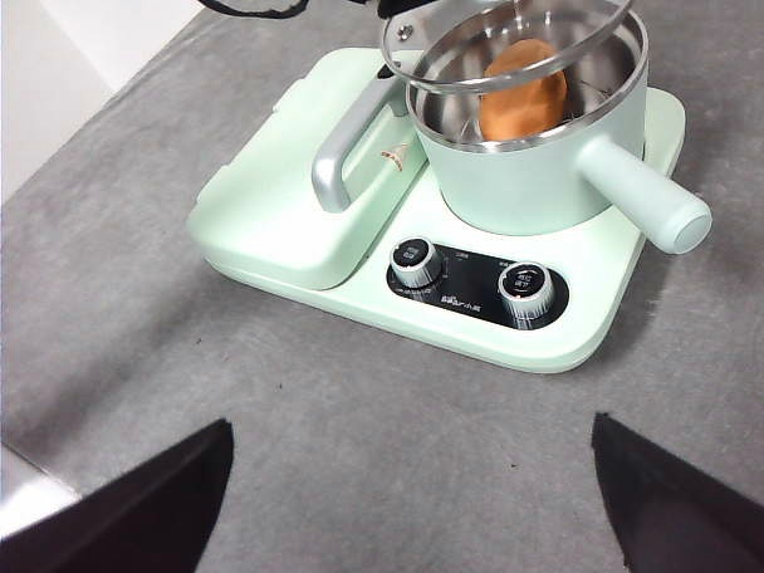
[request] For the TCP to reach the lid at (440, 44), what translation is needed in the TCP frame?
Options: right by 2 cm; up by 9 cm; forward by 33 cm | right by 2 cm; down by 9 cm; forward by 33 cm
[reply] right by 2 cm; up by 9 cm; forward by 33 cm
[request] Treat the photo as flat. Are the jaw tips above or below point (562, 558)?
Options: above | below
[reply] above
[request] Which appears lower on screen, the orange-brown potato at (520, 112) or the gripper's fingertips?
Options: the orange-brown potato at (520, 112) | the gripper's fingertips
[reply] the gripper's fingertips
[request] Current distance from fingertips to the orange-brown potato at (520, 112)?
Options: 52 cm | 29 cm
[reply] 29 cm
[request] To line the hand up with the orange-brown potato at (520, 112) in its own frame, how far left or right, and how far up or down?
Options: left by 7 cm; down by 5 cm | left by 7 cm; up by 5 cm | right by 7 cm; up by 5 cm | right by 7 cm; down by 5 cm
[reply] right by 7 cm; up by 5 cm
